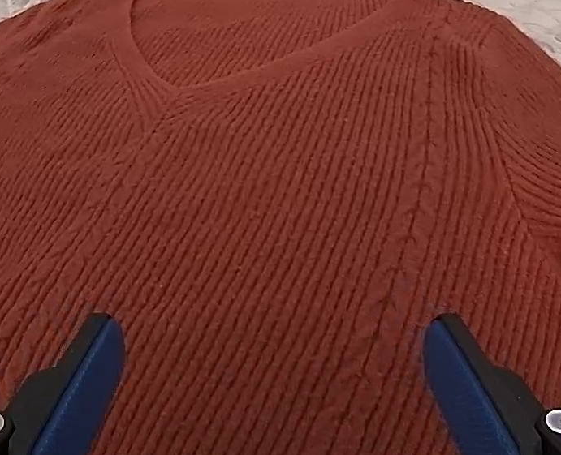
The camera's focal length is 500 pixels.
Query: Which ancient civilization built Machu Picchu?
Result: The Inca
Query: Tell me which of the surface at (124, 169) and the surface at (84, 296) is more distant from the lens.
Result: I'd go with the surface at (124, 169).
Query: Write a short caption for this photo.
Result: A robot gripper hovers over a rust-colored ribbed V-neck sweater laid out flat.
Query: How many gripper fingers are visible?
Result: Two fingers
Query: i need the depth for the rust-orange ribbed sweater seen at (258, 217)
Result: It's about 17.2 centimetres away.
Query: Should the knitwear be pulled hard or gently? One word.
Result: Gently
